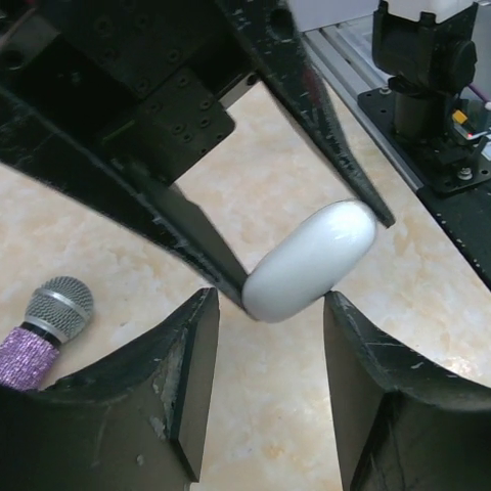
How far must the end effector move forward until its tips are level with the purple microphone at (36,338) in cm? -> The purple microphone at (36,338) is 8.3 cm ahead.
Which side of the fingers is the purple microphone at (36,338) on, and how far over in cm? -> Estimate: 17.9 cm to the left.
